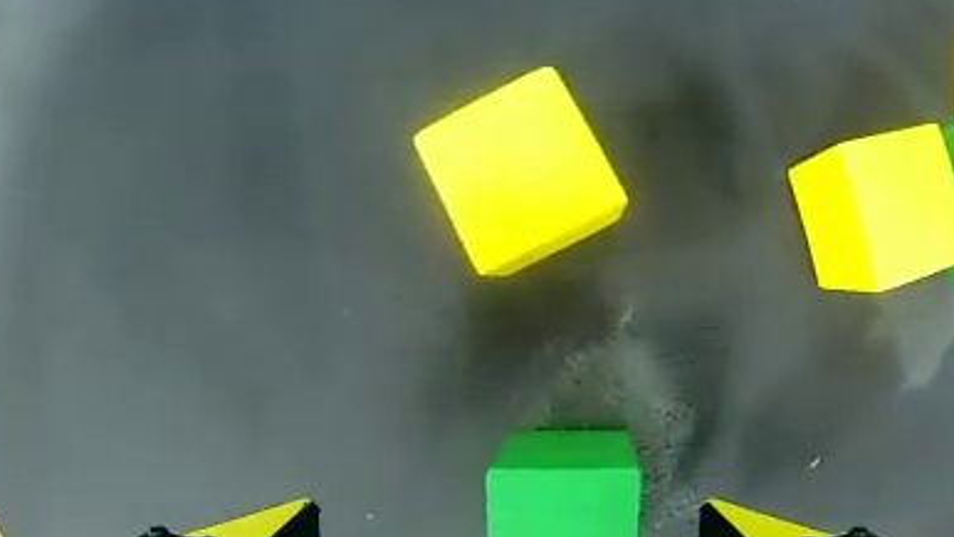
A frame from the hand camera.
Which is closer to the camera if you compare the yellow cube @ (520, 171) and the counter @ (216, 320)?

the yellow cube

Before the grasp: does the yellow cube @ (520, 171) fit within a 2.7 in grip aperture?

yep

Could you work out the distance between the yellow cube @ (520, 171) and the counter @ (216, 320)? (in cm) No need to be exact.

10 cm

